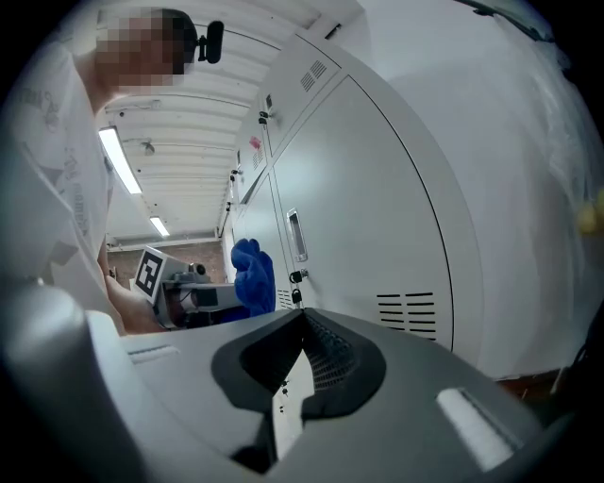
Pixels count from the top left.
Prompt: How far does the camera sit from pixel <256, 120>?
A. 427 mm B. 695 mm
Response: A

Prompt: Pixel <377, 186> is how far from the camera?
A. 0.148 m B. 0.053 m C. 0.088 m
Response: A

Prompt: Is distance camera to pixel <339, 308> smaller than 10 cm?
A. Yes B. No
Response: B

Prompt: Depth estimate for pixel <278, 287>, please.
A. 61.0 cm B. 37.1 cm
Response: B

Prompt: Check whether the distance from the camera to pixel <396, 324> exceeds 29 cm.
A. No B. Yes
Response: A

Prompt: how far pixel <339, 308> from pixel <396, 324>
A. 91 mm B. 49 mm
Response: A

